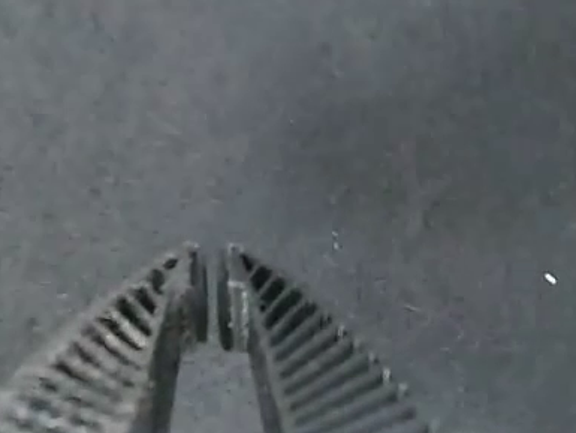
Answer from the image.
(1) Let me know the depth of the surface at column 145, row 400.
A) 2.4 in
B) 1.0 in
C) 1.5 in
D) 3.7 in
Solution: D) 3.7 in
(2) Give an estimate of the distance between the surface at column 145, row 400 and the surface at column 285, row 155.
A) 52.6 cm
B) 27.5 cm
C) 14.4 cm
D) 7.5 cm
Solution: D) 7.5 cm
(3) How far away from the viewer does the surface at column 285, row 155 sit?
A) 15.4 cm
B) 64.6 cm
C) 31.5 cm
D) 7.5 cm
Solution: A) 15.4 cm
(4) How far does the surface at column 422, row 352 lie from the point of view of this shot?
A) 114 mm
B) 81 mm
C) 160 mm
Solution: C) 160 mm
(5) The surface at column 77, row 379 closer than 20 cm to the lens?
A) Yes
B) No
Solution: A) Yes
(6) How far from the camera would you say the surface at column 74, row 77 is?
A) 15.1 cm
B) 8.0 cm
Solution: A) 15.1 cm
